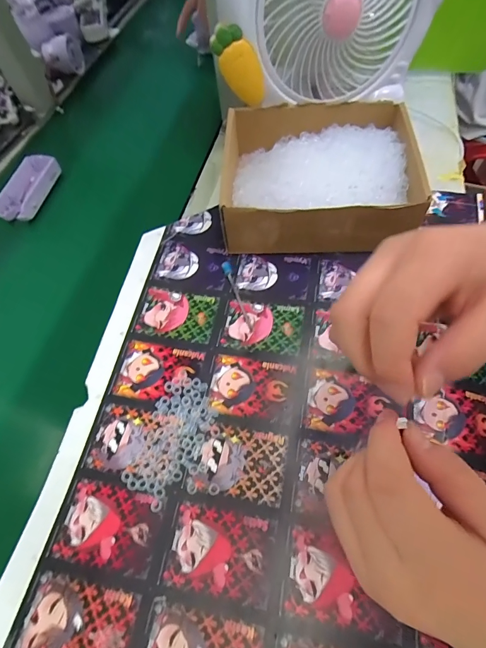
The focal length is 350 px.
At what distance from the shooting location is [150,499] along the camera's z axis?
29.5 cm

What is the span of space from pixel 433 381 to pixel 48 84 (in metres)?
0.733

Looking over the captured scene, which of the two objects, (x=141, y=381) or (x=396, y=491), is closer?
(x=396, y=491)

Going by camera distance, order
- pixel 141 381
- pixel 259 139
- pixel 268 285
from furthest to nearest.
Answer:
pixel 259 139
pixel 268 285
pixel 141 381

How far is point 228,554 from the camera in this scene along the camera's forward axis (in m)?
0.274

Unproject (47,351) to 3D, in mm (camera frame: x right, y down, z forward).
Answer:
(-572, 80, 1040)

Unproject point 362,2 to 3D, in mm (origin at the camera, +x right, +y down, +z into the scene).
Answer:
(130, -348, 385)

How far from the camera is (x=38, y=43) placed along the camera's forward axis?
2.072ft

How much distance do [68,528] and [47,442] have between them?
900 millimetres

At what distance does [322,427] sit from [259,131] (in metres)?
0.366

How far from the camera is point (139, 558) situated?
0.275 meters

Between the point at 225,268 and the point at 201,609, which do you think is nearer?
the point at 201,609

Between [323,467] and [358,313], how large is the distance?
178 mm

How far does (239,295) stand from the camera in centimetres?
38.7

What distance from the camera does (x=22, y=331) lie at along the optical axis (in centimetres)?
96.6

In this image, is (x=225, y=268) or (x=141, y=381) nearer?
(x=141, y=381)

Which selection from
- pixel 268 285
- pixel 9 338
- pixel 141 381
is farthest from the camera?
pixel 9 338

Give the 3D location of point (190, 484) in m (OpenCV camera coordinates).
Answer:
(-0.044, 0.134, 0.298)

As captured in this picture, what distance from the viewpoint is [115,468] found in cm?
30.7

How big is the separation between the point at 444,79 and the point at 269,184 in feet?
1.220

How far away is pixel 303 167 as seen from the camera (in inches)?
15.59

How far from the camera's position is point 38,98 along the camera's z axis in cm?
59.0

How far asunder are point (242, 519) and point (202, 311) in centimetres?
20.1
